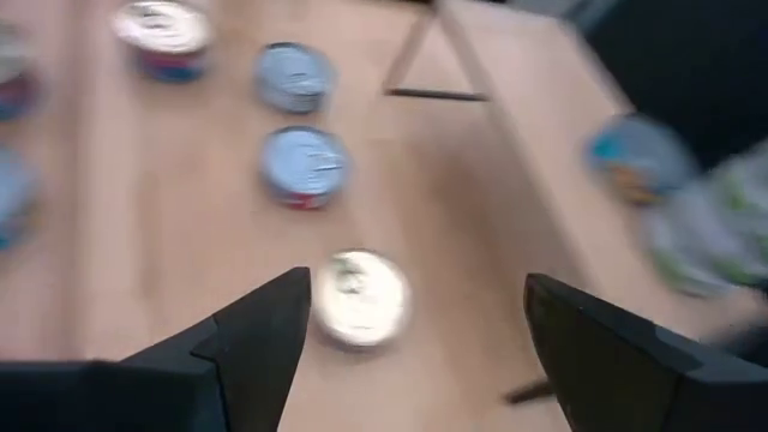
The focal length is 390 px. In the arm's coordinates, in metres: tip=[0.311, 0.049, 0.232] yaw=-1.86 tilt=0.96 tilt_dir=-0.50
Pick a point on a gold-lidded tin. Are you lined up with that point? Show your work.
Gold-lidded tin: at (361, 301)
Where the gripper would land if lowered vertically: (309, 400)
Offset right in the image ~ 0.031 m
Offset up in the image ~ 0.072 m
Image right, in the arm's axes = (cos(yaw), sin(yaw)) = (cos(-1.86), sin(-1.86)) = (-0.285, -0.958)
Image up, in the arm's axes = (-sin(yaw), cos(yaw)) = (0.958, -0.285)
Move = offset right * image right + offset up * image up = 0.031 * (-0.285, -0.958) + 0.072 * (0.958, -0.285) = (0.060, -0.050) m
Goal = tip + move = (0.311, 0.049) + (0.060, -0.050) = (0.371, -0.001) m
Length of the move = sqrt(0.060**2 + (-0.050)**2) = 0.078 m
Lined up (within 0.02 m)? 0.078 >= 0.02, so no
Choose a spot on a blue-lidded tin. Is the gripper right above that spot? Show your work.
Blue-lidded tin: at (17, 178)
Where the gripper would land if lowered vertically: (309, 400)
Offset right in the image ~ -0.236 m
Offset up in the image ~ 0.132 m
Image right, in the arm's axes = (cos(yaw), sin(yaw)) = (cos(-1.86), sin(-1.86)) = (-0.285, -0.958)
Image up, in the arm's axes = (-sin(yaw), cos(yaw)) = (0.958, -0.285)
Move = offset right * image right + offset up * image up = -0.236 * (-0.285, -0.958) + 0.132 * (0.958, -0.285) = (0.194, 0.188) m
Goal = tip + move = (0.311, 0.049) + (0.194, 0.188) = (0.505, 0.237) m
Length of the move = sqrt(0.194**2 + 0.188**2) = 0.270 m
Lined up (within 0.02 m)? 0.270 >= 0.02, so no
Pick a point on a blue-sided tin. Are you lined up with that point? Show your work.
Blue-sided tin: at (305, 160)
Where the gripper would land if lowered vertically: (309, 400)
Offset right in the image ~ -0.031 m
Offset up in the image ~ 0.214 m
Image right, in the arm's axes = (cos(yaw), sin(yaw)) = (cos(-1.86), sin(-1.86)) = (-0.285, -0.958)
Image up, in the arm's axes = (-sin(yaw), cos(yaw)) = (0.958, -0.285)
Move = offset right * image right + offset up * image up = -0.031 * (-0.285, -0.958) + 0.214 * (0.958, -0.285) = (0.214, -0.031) m
Goal = tip + move = (0.311, 0.049) + (0.214, -0.031) = (0.525, 0.018) m
Length of the move = sqrt(0.214**2 + (-0.031)**2) = 0.216 m
Lined up (within 0.02 m)? 0.216 >= 0.02, so no
